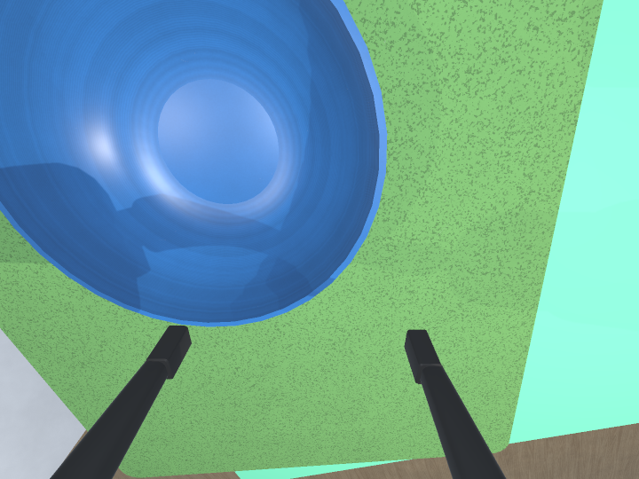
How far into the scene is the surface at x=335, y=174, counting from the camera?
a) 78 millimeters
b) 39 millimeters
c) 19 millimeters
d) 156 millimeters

d)

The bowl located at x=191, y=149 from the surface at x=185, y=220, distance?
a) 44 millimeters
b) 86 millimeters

a)

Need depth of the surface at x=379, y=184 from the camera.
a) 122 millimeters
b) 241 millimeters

a)

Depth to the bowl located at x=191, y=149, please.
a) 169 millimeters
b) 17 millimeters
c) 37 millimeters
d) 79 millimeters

a)

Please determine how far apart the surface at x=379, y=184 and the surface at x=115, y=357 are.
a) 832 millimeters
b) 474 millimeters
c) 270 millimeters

c)

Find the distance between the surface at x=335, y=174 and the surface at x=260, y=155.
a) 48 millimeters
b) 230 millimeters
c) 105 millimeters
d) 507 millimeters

a)

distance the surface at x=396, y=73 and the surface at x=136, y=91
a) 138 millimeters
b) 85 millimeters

a)

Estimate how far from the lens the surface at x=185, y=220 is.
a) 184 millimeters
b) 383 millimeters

a)

